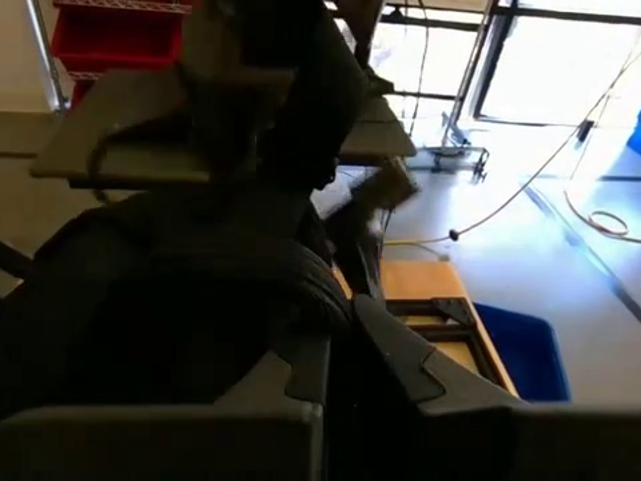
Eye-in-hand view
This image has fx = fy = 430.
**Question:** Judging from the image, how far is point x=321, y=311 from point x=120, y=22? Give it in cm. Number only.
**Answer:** 122.8

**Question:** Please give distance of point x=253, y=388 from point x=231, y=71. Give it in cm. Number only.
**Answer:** 19.9

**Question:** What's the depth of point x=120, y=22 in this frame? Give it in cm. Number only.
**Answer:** 105.9

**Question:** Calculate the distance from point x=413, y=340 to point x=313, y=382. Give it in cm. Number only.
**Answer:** 2.5

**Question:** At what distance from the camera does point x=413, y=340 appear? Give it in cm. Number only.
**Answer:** 8.0

